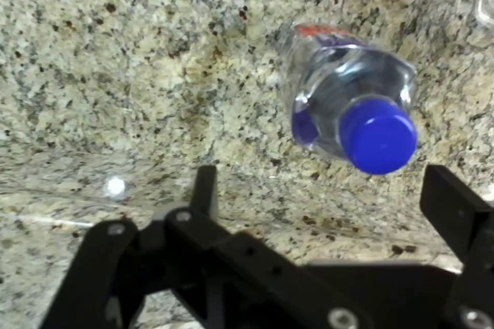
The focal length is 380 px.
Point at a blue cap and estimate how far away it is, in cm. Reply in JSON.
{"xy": [376, 127], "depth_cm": 15.5}
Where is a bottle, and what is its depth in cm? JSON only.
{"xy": [346, 80], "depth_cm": 18.5}
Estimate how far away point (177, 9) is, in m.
0.305
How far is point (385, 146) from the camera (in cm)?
15.7
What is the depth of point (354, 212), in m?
0.333
